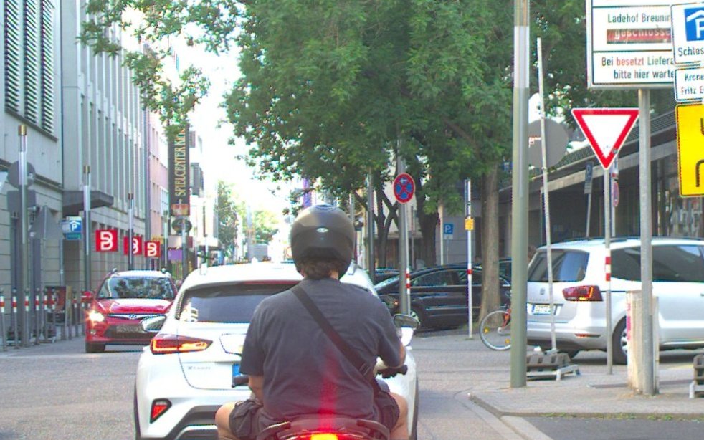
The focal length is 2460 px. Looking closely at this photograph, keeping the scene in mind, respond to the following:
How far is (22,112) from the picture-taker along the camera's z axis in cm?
6144

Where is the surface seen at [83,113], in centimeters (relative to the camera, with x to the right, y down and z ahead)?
(-850, -335, 7807)

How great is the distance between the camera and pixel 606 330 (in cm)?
3262

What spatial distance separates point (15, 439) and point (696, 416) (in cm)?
599

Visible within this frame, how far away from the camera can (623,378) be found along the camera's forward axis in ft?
94.4

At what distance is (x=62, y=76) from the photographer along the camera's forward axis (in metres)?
73.2

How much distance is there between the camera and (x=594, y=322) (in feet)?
107

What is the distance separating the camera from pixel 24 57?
6186 cm

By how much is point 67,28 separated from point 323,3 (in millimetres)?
33429

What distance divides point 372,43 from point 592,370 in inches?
555

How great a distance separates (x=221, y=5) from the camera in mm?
51161

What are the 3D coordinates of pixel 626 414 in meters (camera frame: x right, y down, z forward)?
(2.53, 1.79, 22.58)

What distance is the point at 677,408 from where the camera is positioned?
898 inches

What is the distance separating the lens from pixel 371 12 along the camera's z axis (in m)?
41.5

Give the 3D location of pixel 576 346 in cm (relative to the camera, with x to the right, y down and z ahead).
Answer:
(269, 151, 2943)
